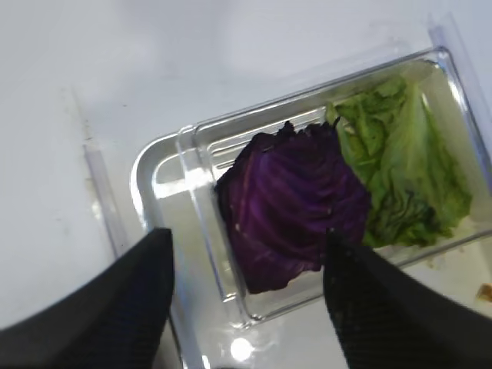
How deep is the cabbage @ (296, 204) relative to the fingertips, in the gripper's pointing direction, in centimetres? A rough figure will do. 12 centimeters.
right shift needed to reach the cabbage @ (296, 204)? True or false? True.
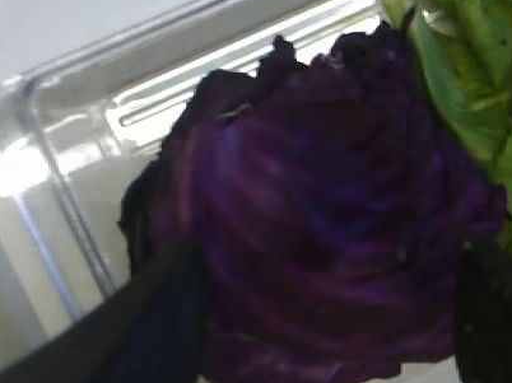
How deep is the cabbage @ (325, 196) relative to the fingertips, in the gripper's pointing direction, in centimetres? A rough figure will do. 5 centimeters.
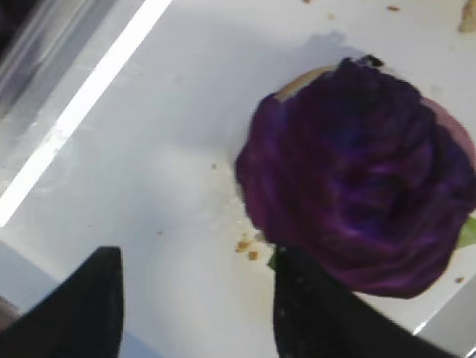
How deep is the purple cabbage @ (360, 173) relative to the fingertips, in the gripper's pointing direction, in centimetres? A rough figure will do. 6 centimeters.
